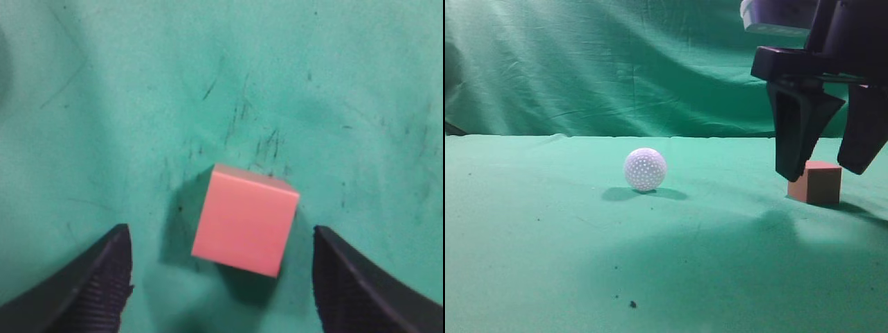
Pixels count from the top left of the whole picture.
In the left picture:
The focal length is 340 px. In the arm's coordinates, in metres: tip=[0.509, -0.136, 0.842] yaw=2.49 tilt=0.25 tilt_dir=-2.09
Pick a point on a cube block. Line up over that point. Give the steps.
Cube block: pixel (245, 219)
Spot straight below the gripper: (219, 225)
Error right in the picture: about 0.009 m
Error up in the picture: about 0.003 m
Picture right, in the arm's axes = (cos(yaw), sin(yaw)) = (cos(2.49), sin(2.49)) = (-0.795, 0.606)
Picture up, in the arm's axes = (-sin(yaw), cos(yaw)) = (-0.606, -0.795)
Move = error right * picture right + error up * picture up = 0.009 * (-0.795, 0.606) + 0.003 * (-0.606, -0.795) = (-0.009, 0.003) m
New position = tip + move = (0.509, -0.136) + (-0.009, 0.003) = (0.500, -0.133) m
Length of the move = sqrt((-0.009)^2 + 0.003^2) = 0.009 m
Lined up before moving (within 0.02 m)? 0.009 < 0.02, so yes
